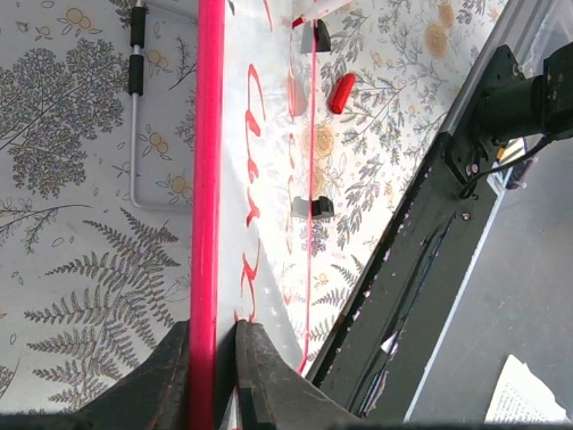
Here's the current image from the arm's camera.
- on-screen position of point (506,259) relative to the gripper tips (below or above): Above.
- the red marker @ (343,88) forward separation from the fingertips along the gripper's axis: 34.3 centimetres.
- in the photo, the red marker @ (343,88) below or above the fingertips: Above.
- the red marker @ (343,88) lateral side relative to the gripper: Right.
